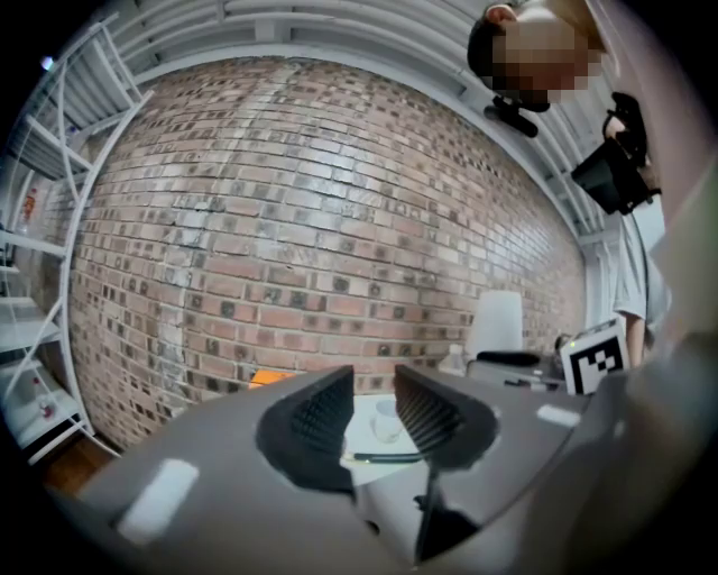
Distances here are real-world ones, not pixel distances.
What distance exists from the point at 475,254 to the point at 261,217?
83.7cm

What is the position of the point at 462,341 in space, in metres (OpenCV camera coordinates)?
(0.425, 0.237, 0.633)

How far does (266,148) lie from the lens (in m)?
0.443

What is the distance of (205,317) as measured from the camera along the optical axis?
38.8 cm

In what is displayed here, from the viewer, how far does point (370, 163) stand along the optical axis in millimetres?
546

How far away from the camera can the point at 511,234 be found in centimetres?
76.4

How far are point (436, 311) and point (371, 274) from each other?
289mm

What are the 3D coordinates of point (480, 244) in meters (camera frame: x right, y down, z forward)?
(0.551, -0.193, 0.679)

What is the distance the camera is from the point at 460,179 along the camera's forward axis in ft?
2.185

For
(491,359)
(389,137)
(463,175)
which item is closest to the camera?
(491,359)

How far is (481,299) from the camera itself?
411 millimetres

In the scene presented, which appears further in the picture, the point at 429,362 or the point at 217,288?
the point at 429,362

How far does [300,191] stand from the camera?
0.478m

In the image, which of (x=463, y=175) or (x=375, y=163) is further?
(x=463, y=175)

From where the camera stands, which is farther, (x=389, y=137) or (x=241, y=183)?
(x=389, y=137)

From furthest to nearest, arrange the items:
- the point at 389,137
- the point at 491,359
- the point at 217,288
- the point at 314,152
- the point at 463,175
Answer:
1. the point at 463,175
2. the point at 389,137
3. the point at 314,152
4. the point at 217,288
5. the point at 491,359

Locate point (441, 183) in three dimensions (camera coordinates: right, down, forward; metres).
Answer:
(0.345, -0.445, 0.630)

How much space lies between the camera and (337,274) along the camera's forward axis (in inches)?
19.93

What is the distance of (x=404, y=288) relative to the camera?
0.565 m

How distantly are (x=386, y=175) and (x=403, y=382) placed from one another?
0.664m

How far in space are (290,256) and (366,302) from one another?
0.887 feet

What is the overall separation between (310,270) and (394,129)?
2.340ft

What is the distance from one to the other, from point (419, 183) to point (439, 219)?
166 millimetres
